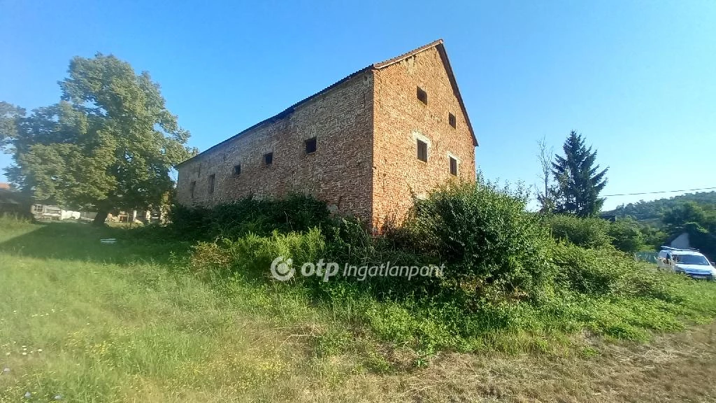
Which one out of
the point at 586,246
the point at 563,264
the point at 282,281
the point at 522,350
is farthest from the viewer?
the point at 586,246

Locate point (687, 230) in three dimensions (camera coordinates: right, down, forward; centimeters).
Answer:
(3165, 279, 2638)

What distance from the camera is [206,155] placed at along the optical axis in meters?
17.2

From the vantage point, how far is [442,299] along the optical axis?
6.04 m

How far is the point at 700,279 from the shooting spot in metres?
11.5

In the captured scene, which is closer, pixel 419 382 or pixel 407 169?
pixel 419 382

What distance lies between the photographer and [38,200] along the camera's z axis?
14797 mm

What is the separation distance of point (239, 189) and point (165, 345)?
36.0ft

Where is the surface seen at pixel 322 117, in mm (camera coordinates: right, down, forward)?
(-1350, -3220, 10500)

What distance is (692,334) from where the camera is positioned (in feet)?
18.6

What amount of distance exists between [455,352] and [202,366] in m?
3.83

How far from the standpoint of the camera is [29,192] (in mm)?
14992

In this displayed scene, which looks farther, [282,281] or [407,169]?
[407,169]

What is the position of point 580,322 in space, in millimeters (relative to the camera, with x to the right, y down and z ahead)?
(4674, 2546, 5766)

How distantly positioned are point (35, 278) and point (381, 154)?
961 cm

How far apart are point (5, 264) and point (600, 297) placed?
55.1ft

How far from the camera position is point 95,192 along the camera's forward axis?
15.5m

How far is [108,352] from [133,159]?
59.5 ft

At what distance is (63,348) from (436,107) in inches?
521

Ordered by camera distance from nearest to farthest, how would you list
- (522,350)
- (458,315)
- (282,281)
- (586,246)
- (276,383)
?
(276,383) → (522,350) → (458,315) → (282,281) → (586,246)

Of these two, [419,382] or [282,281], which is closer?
[419,382]

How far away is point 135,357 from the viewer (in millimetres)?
3562

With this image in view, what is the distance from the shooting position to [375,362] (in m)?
4.07
